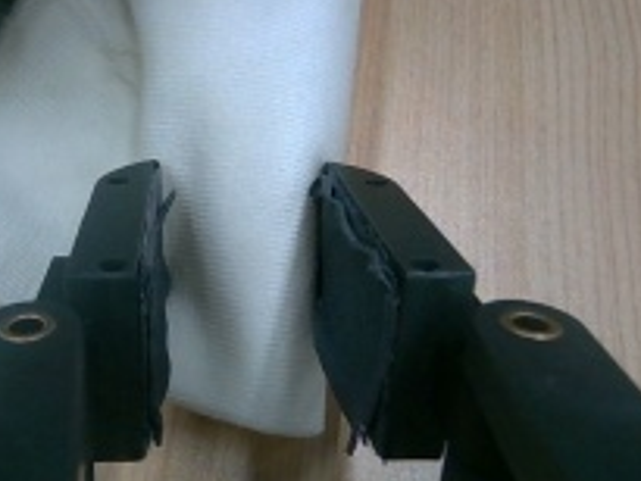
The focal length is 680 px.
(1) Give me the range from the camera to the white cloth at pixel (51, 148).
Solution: 9.5 cm
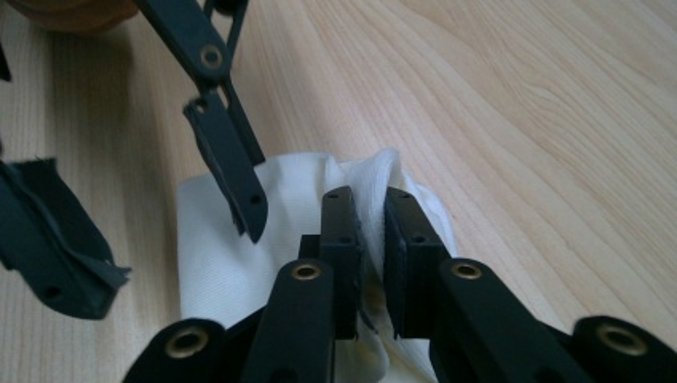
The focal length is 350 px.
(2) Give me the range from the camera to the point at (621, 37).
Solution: 22.4 cm
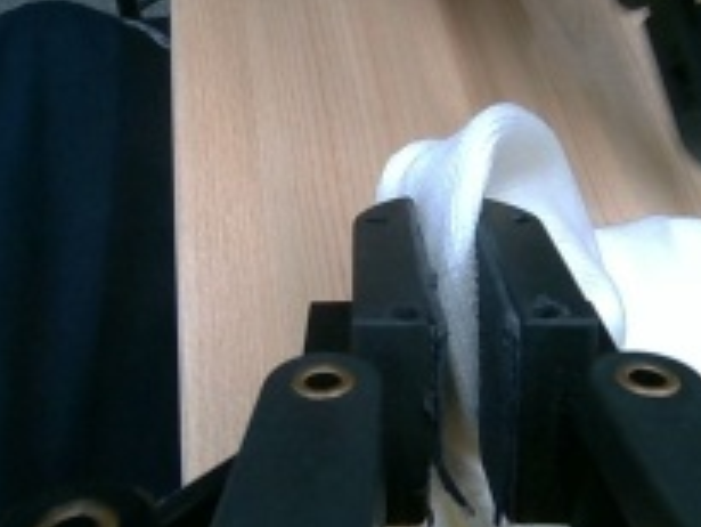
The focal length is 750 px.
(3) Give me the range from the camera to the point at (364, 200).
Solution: 19.1 cm
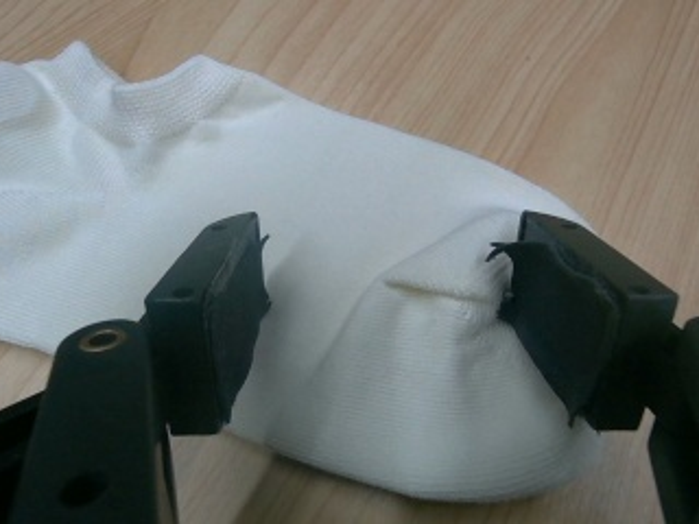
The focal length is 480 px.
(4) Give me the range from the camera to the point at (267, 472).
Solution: 9.5 cm
